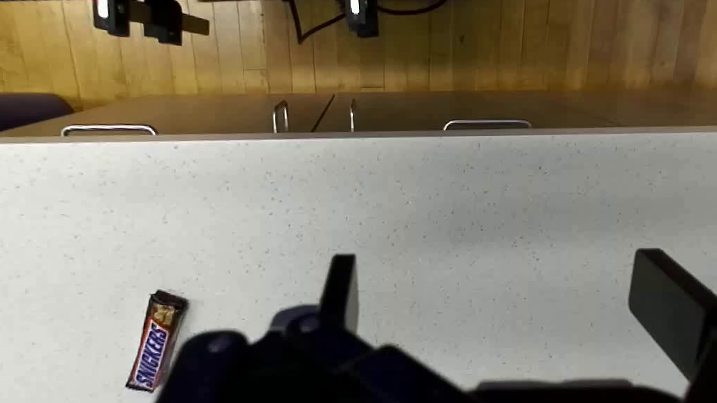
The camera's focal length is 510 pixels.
Estimate the camera's range to the speckled white worktop at column 435, row 199. In inches, please. A rough figure will do. Answer: Approximately 20 inches
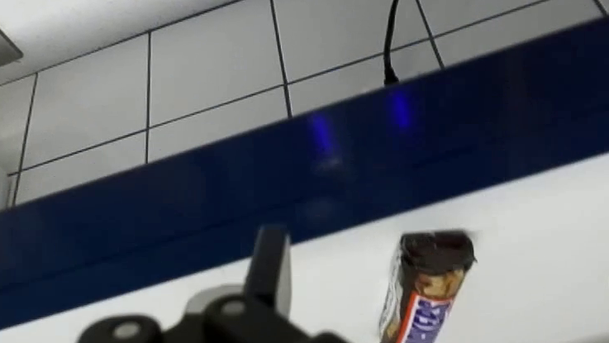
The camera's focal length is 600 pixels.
Estimate the camera's range to the brown wrapper at column 423, row 294. In inches, please. A rough figure will do. Answer: Approximately 11 inches
